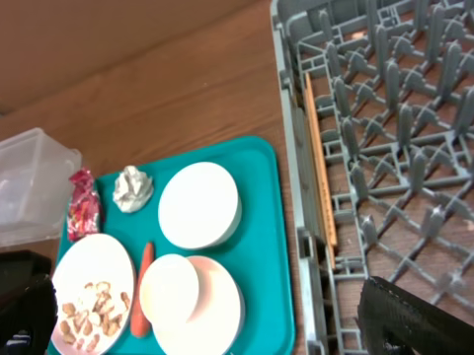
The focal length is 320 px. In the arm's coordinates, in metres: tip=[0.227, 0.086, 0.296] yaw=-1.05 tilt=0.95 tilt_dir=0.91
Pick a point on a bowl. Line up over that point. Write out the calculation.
Bowl: pixel (168, 289)
Spot straight below the gripper: (338, 313)
Error right in the image ~ -0.164 m
Error up in the image ~ 0.024 m
Image right, in the arm's axes = (cos(yaw), sin(yaw)) = (cos(-1.05), sin(-1.05)) = (0.498, -0.867)
Image up, in the arm's axes = (-sin(yaw), cos(yaw)) = (0.867, 0.498)
Move = error right * image right + error up * image up = -0.164 * (0.498, -0.867) + 0.024 * (0.867, 0.498) = (-0.061, 0.154) m
New position = tip + move = (0.227, 0.086) + (-0.061, 0.154) = (0.166, 0.240) m
Distance to move = sqrt((-0.061)**2 + 0.154**2) = 0.166 m
Already lined up (within 0.02 m)? 0.166 >= 0.02, so no
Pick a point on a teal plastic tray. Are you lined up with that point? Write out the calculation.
Teal plastic tray: pixel (252, 254)
Spot straight below the gripper: (338, 313)
Error right in the image ~ -0.096 m
Error up in the image ~ 0.071 m
Image right, in the arm's axes = (cos(yaw), sin(yaw)) = (cos(-1.05), sin(-1.05)) = (0.498, -0.867)
Image up, in the arm's axes = (-sin(yaw), cos(yaw)) = (0.867, 0.498)
Move = error right * image right + error up * image up = -0.096 * (0.498, -0.867) + 0.071 * (0.867, 0.498) = (0.014, 0.119) m
New position = tip + move = (0.227, 0.086) + (0.014, 0.119) = (0.241, 0.205) m
Distance to move = sqrt(0.014**2 + 0.119**2) = 0.120 m
Lined up (within 0.02 m)? 0.120 >= 0.02, so no
